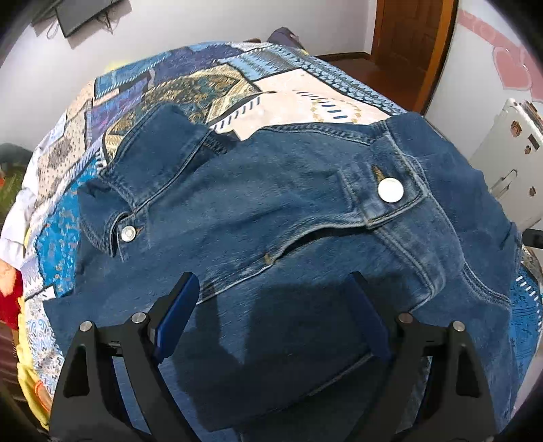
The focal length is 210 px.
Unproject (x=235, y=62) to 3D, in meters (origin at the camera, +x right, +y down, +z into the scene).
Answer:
(-0.069, -0.296, 0.308)

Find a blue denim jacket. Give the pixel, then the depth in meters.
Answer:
(271, 211), 0.152 meters

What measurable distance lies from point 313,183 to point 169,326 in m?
0.131

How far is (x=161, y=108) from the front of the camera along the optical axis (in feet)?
0.583

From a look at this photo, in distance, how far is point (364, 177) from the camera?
0.138 metres

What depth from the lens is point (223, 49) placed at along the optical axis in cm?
35.9

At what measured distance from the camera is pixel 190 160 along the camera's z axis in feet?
0.601

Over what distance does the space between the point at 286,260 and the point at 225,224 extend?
0.055 metres

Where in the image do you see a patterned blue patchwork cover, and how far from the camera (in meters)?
(176, 85), 0.253 meters

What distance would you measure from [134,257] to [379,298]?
0.645 feet

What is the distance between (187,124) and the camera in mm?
184

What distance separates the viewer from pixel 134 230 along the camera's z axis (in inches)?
6.98

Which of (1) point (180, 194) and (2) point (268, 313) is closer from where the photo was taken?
(2) point (268, 313)

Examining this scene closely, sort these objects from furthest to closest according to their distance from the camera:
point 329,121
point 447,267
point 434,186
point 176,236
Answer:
point 329,121
point 176,236
point 434,186
point 447,267

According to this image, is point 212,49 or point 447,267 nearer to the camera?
point 447,267

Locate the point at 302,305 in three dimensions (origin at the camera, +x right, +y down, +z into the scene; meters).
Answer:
(0.018, 0.050, 0.114)

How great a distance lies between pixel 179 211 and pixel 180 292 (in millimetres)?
103

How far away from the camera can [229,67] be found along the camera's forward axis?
0.975ft

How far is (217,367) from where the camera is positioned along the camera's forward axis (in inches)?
4.14
